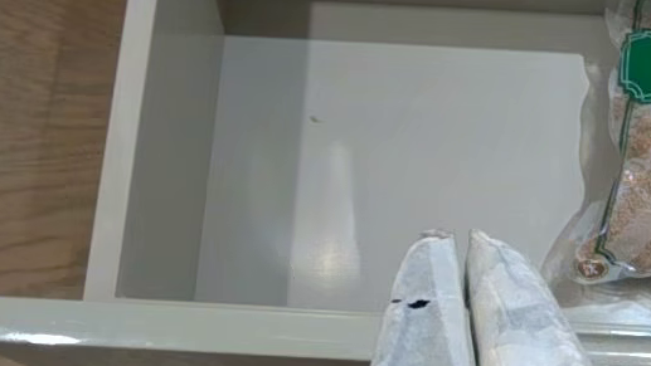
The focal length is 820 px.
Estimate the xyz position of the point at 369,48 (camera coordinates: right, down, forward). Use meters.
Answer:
(0.034, -0.100, 0.629)

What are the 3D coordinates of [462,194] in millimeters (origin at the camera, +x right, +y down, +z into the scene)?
(100, 8, 588)

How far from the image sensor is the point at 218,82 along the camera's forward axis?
0.635 meters

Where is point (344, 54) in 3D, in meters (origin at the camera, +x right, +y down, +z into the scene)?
(0.015, -0.095, 0.630)

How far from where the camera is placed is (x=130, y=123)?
1.572ft

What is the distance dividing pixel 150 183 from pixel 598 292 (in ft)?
0.985

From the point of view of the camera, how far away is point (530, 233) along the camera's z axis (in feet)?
1.875

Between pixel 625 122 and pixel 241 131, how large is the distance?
0.277 m

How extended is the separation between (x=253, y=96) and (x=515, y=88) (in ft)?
0.641

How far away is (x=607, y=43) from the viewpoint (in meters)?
0.607

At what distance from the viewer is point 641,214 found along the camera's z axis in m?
0.522

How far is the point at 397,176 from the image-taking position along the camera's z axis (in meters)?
0.598

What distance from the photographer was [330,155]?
2.002ft

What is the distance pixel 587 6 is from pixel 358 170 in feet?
0.672

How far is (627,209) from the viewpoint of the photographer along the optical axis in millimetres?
526

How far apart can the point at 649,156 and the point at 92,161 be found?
0.712 m

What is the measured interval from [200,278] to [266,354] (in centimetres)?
26.7

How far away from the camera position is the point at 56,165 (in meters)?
1.046
